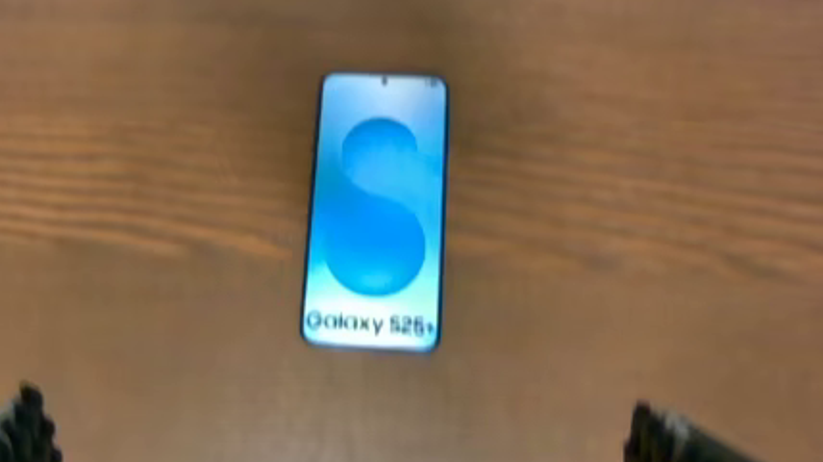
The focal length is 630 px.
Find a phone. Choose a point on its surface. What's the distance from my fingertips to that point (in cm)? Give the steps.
Where the fingertips would meet: at (337, 444), depth ≈ 9.5 cm
Phone: at (370, 308), depth ≈ 33.6 cm
Forward = object depth − fingertip depth = 33.6 − 9.5 = 24.1 cm
Right of the fingertips ≈ 1.5 cm
Down from the fingertips ≈ 1.2 cm
Total distance = √(forward² + right² + down²) = √(24.1² + 1.5² + 1.2²) = 24.2 cm
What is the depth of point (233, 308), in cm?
34.6
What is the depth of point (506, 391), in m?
0.332
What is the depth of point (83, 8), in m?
0.387
